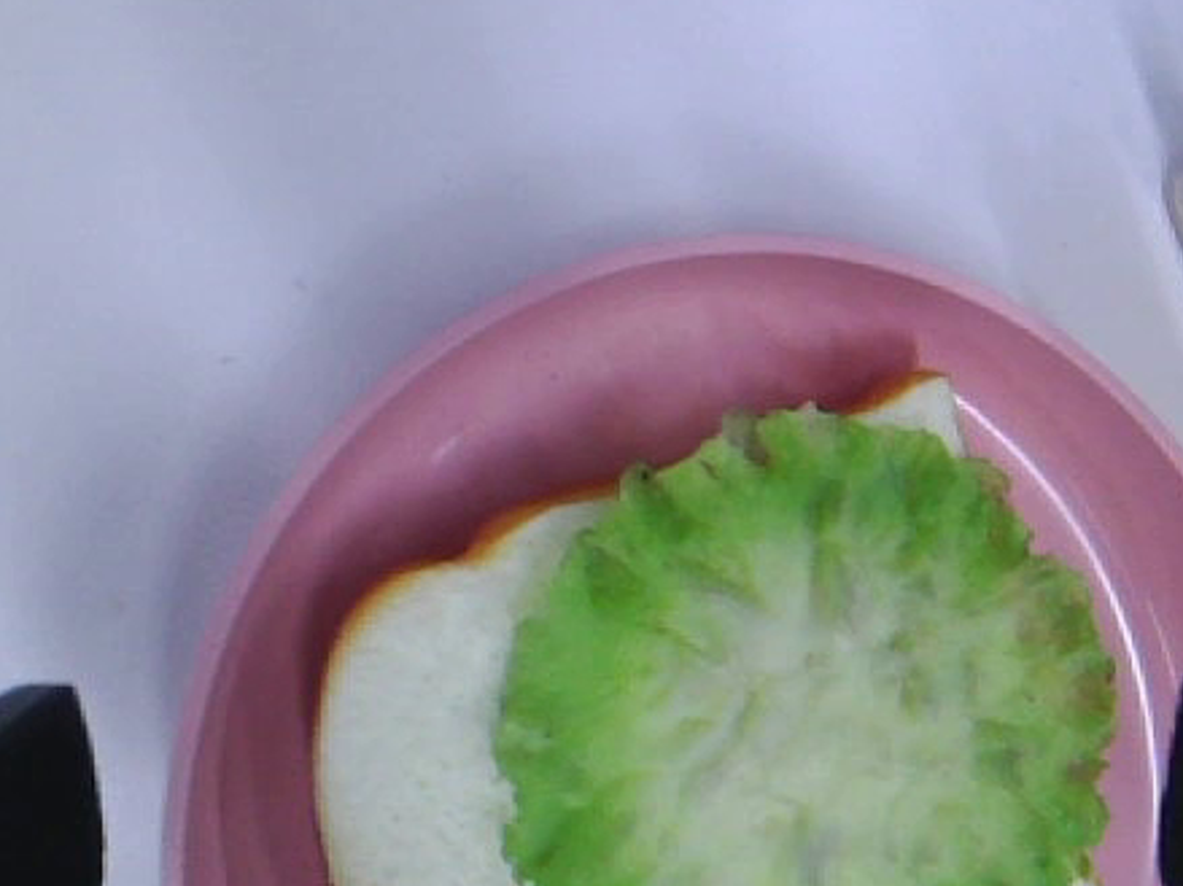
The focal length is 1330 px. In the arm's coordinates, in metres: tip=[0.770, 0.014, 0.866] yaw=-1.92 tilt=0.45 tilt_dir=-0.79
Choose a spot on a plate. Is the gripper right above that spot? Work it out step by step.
Plate: pixel (610, 364)
Spot straight below the gripper: (487, 632)
Error right in the picture ≈ 0.023 m
Error up in the picture ≈ 0.047 m
Picture right, in the arm's axes = (cos(yaw), sin(yaw)) = (cos(-1.92), sin(-1.92)) = (-0.342, -0.940)
Picture up, in the arm's axes = (-sin(yaw), cos(yaw)) = (0.940, -0.342)
Move = error right × picture right + error up × picture up = 0.023 × (-0.342, -0.940) + 0.047 × (0.940, -0.342) = (0.036, -0.038) m
New position = tip + move = (0.770, 0.014) + (0.036, -0.038) = (0.806, -0.024) m
Length of the move = √(0.036² + (-0.038)²) = 0.052 m
Lined up (within 0.02 m)? 0.052 ≥ 0.02, so no
